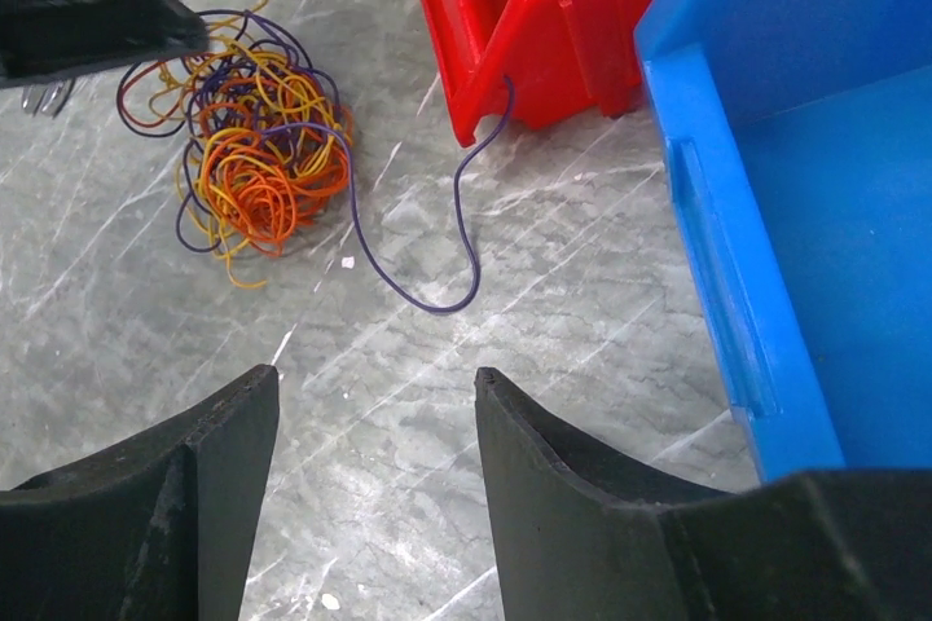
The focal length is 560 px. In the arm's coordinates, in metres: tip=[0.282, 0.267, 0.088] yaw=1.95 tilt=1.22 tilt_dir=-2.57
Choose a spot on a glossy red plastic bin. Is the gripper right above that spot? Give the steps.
Glossy red plastic bin: at (555, 44)
Spot straight below the gripper: (475, 410)
Error right in the picture ≈ 0.052 m
Error up in the picture ≈ 0.104 m
Picture right, in the arm's axes = (cos(yaw), sin(yaw)) = (cos(1.95), sin(1.95)) = (-0.370, 0.929)
Picture up, in the arm's axes = (-sin(yaw), cos(yaw)) = (-0.929, -0.370)
Move = error right · picture right + error up · picture up = 0.052 · (-0.370, 0.929) + 0.104 · (-0.929, -0.370) = (-0.116, 0.010) m
Goal = tip + move = (0.282, 0.267) + (-0.116, 0.010) = (0.166, 0.277) m
Distance to move = √((-0.116)² + 0.010²) = 0.116 m
Lined up (within 0.02 m)? 0.116 ≥ 0.02, so no
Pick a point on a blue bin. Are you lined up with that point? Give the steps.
Blue bin: at (791, 80)
Spot straight below the gripper: (475, 410)
Error right in the picture ≈ 0.115 m
Error up in the picture ≈ 0.092 m
Picture right, in the arm's axes = (cos(yaw), sin(yaw)) = (cos(1.95), sin(1.95)) = (-0.370, 0.929)
Picture up, in the arm's axes = (-sin(yaw), cos(yaw)) = (-0.929, -0.370)
Move = error right · picture right + error up · picture up = 0.115 · (-0.370, 0.929) + 0.092 · (-0.929, -0.370) = (-0.128, 0.073) m
Goal = tip + move = (0.282, 0.267) + (-0.128, 0.073) = (0.154, 0.340) m
Distance to move = √((-0.128)² + 0.073²) = 0.147 m
Lined up (within 0.02 m)? 0.147 ≥ 0.02, so no
